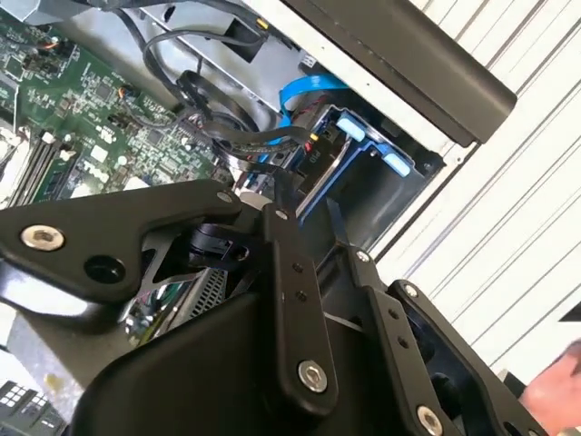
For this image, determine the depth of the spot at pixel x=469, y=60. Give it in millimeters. I'd say 176 millimeters.
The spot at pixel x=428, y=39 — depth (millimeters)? About 171 millimeters from the camera.
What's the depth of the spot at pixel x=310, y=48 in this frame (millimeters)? Maybe 173 millimeters.
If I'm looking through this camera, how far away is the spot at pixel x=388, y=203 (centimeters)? That's 23.1 centimeters.
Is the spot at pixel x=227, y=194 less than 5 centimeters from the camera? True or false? False.
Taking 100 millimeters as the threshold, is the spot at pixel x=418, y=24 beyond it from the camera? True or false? True.
